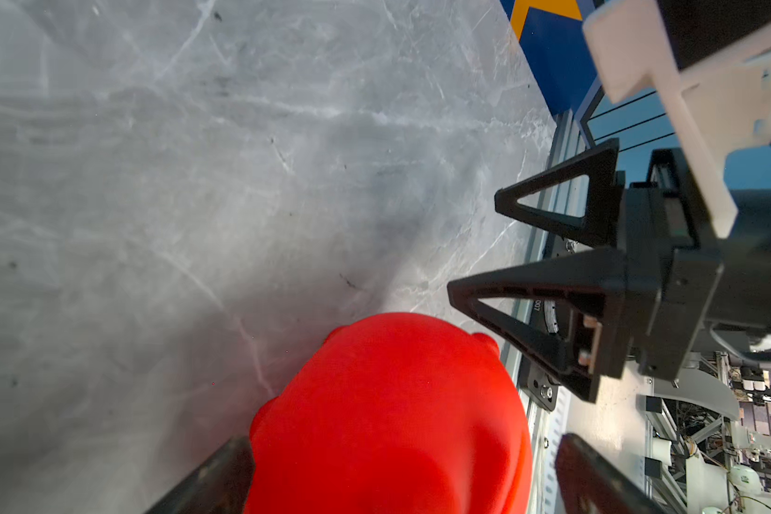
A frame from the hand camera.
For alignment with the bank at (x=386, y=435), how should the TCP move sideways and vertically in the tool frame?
Left: 0.006 m and up: 0.005 m.
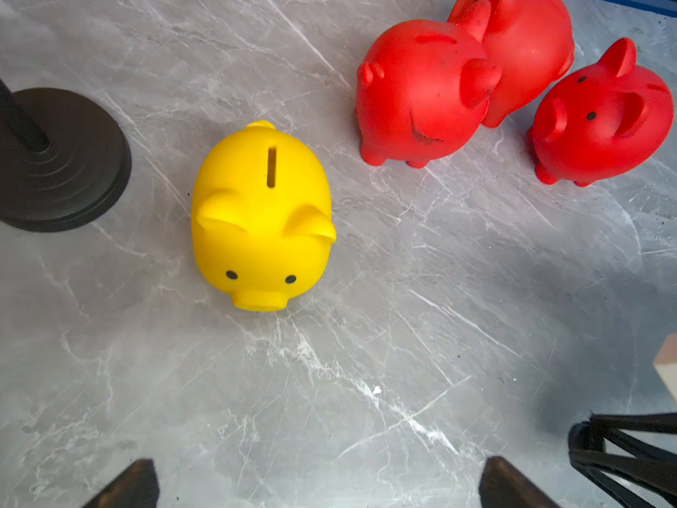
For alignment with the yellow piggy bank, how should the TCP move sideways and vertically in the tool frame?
Left: 0.034 m and up: 0.032 m.
